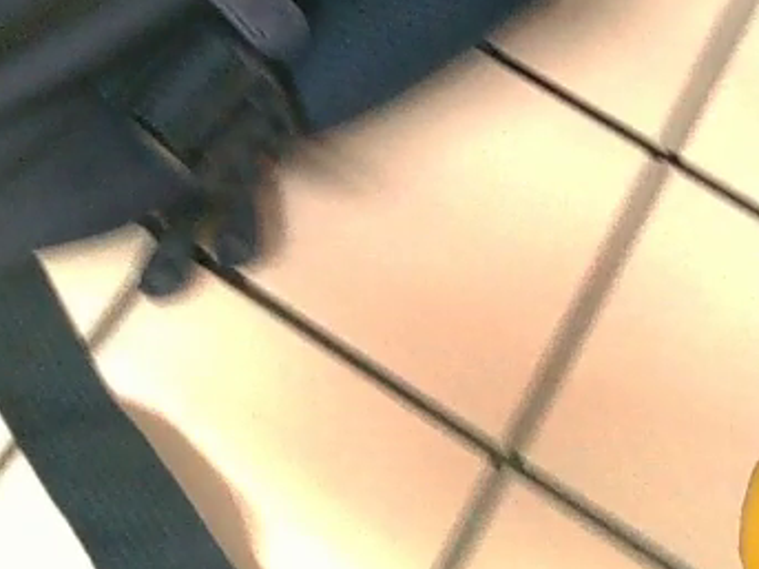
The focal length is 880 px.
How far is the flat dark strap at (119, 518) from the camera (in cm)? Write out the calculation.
Real span ≈ 2.5 cm
Edge pixels: (82, 545), (174, 480)
Apparent span = √((174 − 82)² + (545 − 480)²) = 113 px
Distance = focal length × real span ÷ apparent span = 880 × 2.5 ÷ 113 = 19.5 cm
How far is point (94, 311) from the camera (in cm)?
21.7
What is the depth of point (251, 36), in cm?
19.4
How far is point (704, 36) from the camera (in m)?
0.267
